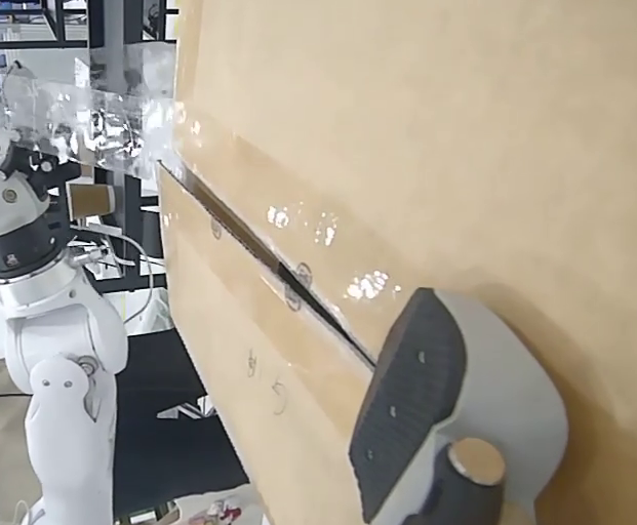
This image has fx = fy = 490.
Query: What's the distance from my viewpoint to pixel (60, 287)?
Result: 14.9 in from the camera.
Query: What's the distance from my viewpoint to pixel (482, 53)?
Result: 4.4 in from the camera.
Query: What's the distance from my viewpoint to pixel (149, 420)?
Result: 29.4 in from the camera.
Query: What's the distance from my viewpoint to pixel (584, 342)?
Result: 4.1 in from the camera.
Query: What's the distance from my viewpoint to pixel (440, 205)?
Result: 5.0 in from the camera.
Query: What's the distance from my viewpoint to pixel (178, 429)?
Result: 30.2 in from the camera.
